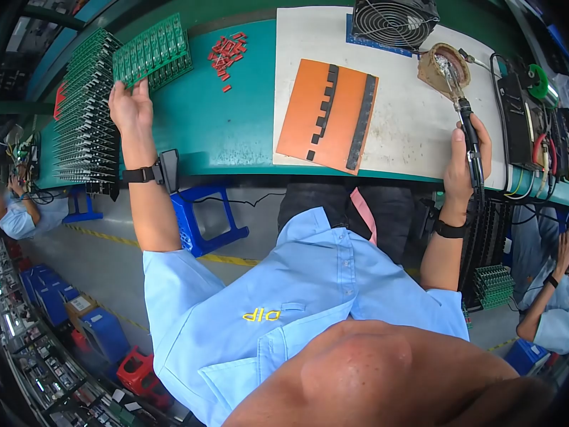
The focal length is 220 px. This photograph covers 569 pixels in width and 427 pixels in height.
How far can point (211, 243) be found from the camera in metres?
0.839

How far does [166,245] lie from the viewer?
13.70 inches

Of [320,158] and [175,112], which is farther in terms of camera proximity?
[175,112]

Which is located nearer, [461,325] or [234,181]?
[461,325]

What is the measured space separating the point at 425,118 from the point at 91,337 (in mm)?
2696

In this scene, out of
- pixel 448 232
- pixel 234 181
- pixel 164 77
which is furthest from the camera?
pixel 234 181

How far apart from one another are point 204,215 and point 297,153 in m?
1.100

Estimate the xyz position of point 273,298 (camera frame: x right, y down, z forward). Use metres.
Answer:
(-0.015, 0.118, 0.289)

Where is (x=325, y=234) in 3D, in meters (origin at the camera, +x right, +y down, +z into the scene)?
(0.093, 0.047, 0.491)

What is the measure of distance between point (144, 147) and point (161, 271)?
0.201 metres

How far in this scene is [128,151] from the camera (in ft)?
0.919

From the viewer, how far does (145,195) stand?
0.310 meters

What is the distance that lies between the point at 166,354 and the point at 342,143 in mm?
373

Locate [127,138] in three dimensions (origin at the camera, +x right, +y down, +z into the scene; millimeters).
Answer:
(-253, -121, 271)

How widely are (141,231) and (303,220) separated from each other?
358mm

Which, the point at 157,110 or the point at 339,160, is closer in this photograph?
the point at 339,160

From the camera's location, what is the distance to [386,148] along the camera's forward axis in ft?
1.007

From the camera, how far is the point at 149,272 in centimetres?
29.1

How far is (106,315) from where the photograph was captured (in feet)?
4.772

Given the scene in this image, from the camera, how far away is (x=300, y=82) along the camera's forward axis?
0.309 meters

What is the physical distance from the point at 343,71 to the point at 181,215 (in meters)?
0.706

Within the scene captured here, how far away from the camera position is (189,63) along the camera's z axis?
0.326 m

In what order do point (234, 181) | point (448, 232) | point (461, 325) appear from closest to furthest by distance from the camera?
point (461, 325) < point (448, 232) < point (234, 181)
